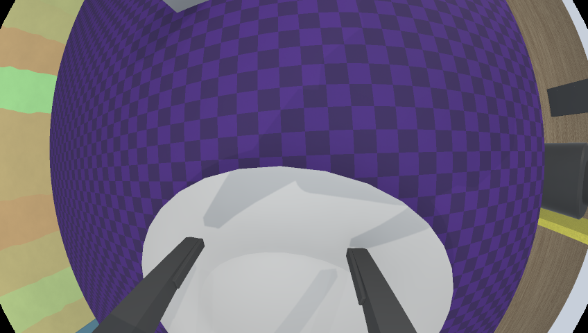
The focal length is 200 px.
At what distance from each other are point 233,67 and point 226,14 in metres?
0.044

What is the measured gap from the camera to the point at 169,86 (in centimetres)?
10.9

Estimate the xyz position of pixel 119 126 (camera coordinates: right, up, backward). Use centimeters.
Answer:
(-14.0, 3.2, -11.8)

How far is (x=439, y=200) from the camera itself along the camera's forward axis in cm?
9.2

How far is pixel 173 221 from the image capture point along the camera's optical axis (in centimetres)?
9.8

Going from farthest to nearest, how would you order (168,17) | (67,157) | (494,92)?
1. (67,157)
2. (168,17)
3. (494,92)

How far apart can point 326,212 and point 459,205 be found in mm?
84

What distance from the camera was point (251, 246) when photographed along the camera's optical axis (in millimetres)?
101

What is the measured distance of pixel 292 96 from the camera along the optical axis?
0.100 metres

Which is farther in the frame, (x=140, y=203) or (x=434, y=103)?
(x=140, y=203)

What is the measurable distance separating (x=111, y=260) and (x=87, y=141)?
0.125 meters

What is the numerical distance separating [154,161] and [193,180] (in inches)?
1.42

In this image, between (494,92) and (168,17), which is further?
(168,17)

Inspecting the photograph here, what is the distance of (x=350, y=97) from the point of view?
96mm

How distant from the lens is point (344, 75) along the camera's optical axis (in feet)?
0.313

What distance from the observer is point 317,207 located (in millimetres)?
89

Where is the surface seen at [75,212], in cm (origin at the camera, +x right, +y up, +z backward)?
(-27.6, -5.8, -14.1)
